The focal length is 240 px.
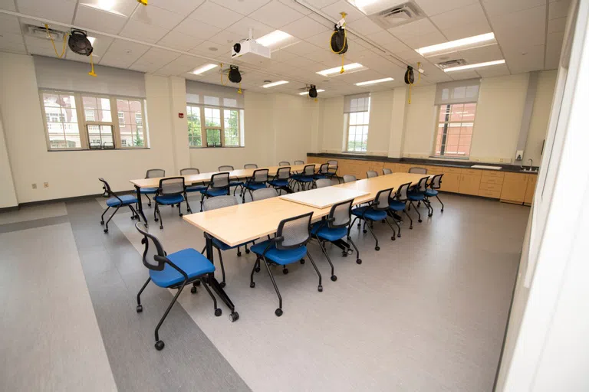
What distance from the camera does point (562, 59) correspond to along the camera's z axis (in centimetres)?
222

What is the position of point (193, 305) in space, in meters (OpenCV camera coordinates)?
(-0.99, 1.07, 2.39)

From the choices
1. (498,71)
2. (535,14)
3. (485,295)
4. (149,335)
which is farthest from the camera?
(498,71)

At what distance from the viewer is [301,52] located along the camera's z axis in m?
5.02

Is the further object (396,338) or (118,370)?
(396,338)

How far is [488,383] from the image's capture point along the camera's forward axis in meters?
1.64

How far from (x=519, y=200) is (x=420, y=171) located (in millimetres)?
2543

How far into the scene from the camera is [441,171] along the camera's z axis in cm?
746

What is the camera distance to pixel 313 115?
1098 centimetres

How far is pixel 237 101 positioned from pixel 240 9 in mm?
5759

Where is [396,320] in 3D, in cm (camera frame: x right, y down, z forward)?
(92, 113, 222)

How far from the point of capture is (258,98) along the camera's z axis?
31.1ft

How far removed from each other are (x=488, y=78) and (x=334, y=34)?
5.99m

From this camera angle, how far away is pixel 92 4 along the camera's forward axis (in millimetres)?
3287

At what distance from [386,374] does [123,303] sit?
2432mm

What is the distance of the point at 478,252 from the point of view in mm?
3652

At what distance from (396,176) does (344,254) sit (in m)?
3.15

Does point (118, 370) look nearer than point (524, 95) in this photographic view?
Yes

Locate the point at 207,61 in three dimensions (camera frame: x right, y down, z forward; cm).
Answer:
(-202, -312, 568)

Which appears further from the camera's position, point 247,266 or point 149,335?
point 247,266

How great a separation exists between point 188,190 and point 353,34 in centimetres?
419

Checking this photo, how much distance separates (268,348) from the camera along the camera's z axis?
6.21 ft

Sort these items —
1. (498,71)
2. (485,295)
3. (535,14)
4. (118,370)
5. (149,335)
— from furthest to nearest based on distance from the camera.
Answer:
1. (498,71)
2. (535,14)
3. (485,295)
4. (149,335)
5. (118,370)
